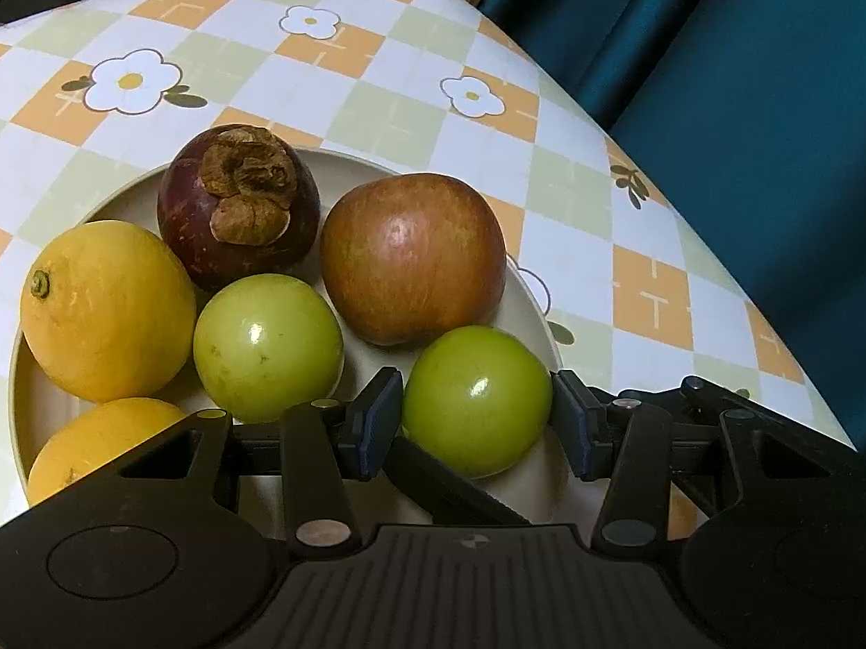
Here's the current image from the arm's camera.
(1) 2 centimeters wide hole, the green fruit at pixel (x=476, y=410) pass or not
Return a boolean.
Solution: False
